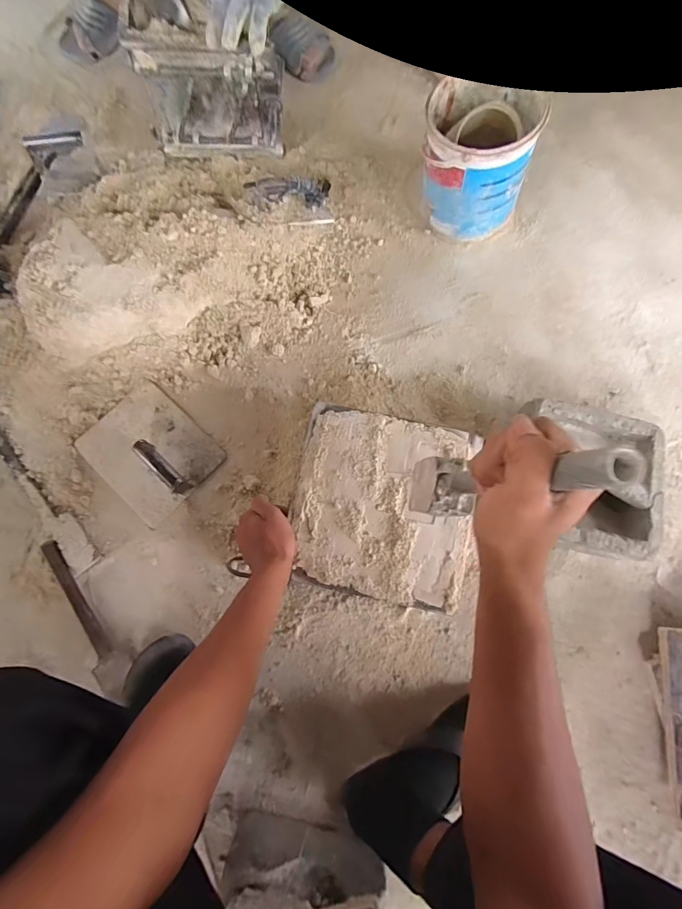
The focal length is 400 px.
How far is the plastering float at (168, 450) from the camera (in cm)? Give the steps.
Endpoints: (110, 410), (191, 494)
Real size: about 18.9 cm
Size in pixels = sqrt((191 - 110)^2 + (494 - 410)^2) = 117 px
Depth = focal length * real size / size in pixels = 400 * 18.9 / 117 = 64.6 cm
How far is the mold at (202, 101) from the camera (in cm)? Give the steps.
Endpoints: (133, 70), (283, 70)
Real size: about 26.9 cm
Size in pixels = 283 - 133 = 150 px
Depth = focal length * real size / size in pixels = 400 * 26.9 / 150 = 71.7 cm
